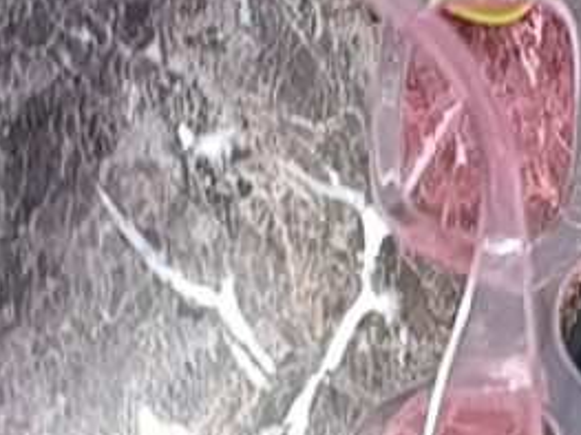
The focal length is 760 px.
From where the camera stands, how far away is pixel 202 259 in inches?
7.99

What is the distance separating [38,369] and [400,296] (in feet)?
0.415

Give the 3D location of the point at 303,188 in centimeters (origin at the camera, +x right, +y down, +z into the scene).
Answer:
(0.4, -0.9, 23.1)

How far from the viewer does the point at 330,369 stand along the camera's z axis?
0.225 m

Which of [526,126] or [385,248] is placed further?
[385,248]

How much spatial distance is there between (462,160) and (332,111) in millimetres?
122

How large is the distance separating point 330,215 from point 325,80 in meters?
0.044

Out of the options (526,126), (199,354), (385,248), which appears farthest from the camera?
(385,248)

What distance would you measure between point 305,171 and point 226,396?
0.239ft

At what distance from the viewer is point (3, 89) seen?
0.567 ft

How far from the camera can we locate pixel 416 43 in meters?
0.132

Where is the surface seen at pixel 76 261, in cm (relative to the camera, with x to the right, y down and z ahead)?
(-5.2, 1.0, 17.9)

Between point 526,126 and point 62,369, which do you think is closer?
point 526,126

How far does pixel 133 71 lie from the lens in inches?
7.78

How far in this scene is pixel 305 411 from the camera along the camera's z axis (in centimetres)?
21.6

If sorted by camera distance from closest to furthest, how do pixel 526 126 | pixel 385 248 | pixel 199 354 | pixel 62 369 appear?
pixel 526 126 → pixel 62 369 → pixel 199 354 → pixel 385 248

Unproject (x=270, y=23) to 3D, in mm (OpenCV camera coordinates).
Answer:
(-7, -60, 232)

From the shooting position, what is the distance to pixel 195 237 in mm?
202

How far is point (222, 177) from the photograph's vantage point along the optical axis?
211mm

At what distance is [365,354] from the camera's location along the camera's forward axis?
23.5cm

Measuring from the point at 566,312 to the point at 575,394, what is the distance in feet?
0.752

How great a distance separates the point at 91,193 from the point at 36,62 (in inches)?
1.38
